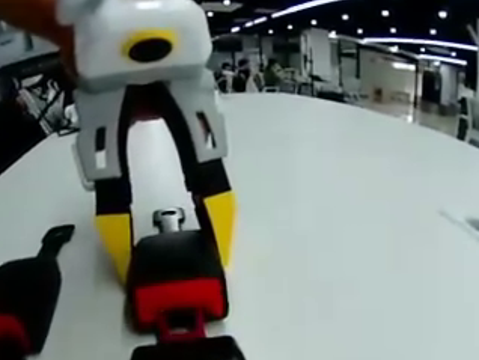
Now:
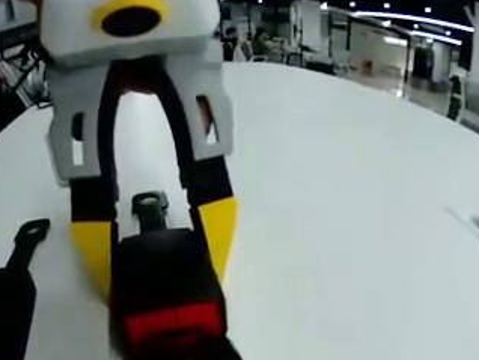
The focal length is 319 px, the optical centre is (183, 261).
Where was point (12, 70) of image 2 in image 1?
[33, 98]
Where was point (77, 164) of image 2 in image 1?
[100, 168]
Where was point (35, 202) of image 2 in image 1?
[60, 209]
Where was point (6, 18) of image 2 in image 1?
[25, 48]
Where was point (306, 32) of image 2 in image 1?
[316, 62]
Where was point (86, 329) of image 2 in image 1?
[107, 308]
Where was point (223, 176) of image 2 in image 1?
[222, 175]
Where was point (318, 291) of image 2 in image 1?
[315, 277]
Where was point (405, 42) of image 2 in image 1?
[413, 67]
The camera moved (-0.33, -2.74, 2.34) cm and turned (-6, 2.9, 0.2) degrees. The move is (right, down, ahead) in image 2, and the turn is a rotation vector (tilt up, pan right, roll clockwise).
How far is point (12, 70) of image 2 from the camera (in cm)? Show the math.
Match in image 1: (33, 98)
Lens distortion: too large to triangulate
Estimated depth ≈ 83.2 cm
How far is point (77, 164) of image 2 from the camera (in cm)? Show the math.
Match in image 1: (100, 168)
Lens distortion: too large to triangulate
Estimated depth ≈ 14.9 cm
